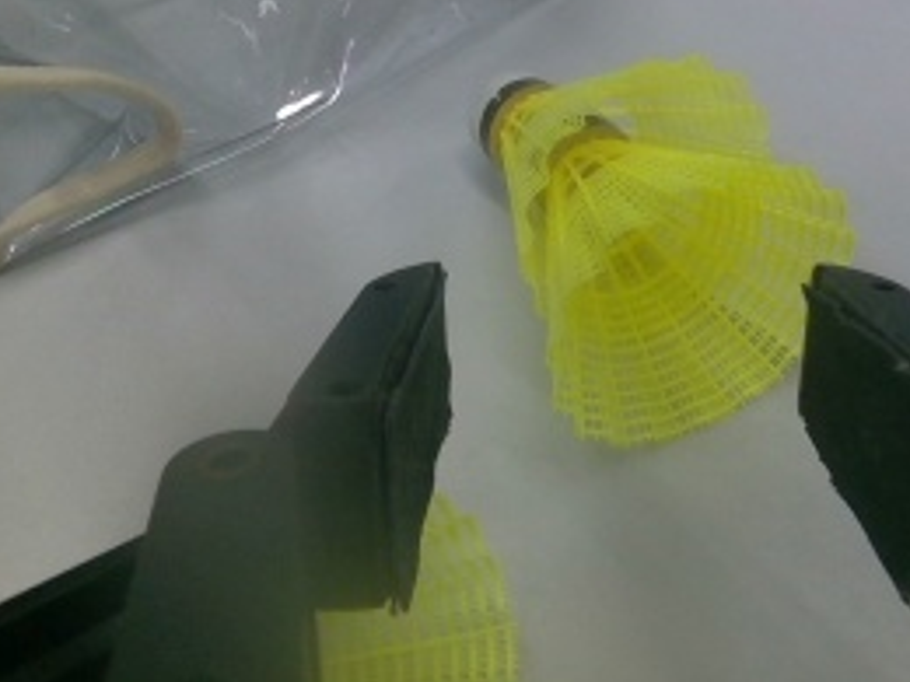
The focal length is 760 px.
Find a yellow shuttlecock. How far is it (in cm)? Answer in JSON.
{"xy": [677, 229], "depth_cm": 17.8}
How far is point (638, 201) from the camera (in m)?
0.148
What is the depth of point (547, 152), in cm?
17.1
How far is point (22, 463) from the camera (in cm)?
17.5
